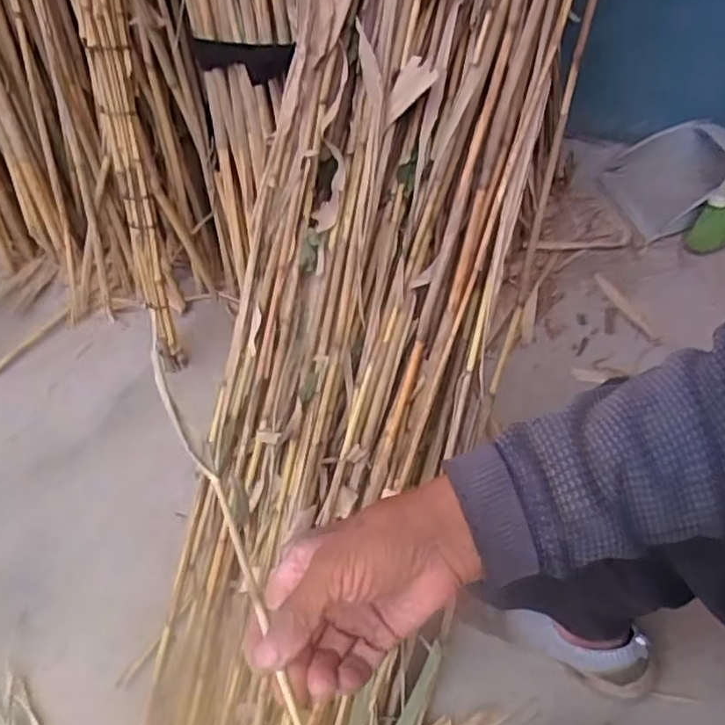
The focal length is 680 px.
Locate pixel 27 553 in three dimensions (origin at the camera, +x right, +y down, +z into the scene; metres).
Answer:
(-0.462, 0.268, 0.982)

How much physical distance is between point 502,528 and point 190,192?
1006mm

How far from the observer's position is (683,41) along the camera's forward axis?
52.31 inches

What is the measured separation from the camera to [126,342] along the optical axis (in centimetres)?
128.1

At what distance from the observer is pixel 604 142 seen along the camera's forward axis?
1448mm

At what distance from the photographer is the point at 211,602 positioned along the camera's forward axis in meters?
0.737

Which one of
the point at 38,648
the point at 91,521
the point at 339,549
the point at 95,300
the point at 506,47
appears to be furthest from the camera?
the point at 95,300

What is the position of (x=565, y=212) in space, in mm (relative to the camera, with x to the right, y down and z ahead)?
(425, -311, 1396)

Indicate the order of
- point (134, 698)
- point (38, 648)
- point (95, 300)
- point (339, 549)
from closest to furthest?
point (339, 549)
point (134, 698)
point (38, 648)
point (95, 300)

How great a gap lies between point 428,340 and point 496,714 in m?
0.458

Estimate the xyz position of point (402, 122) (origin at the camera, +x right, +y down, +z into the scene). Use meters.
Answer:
(0.038, -0.213, 0.619)

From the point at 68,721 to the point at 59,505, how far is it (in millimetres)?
316

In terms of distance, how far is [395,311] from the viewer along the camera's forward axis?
0.654 meters

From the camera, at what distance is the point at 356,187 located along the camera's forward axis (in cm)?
64.2

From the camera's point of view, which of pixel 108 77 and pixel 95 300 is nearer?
pixel 108 77

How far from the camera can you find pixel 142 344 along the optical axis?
128.5 cm

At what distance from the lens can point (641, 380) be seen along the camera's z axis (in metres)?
0.394

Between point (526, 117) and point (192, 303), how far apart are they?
84.7 centimetres

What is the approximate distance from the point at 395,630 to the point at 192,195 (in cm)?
100.2

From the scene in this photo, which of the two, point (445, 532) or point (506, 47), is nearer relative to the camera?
point (445, 532)

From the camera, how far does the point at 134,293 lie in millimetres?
1383

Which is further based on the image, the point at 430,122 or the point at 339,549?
the point at 430,122

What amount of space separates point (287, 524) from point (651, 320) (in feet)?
2.604
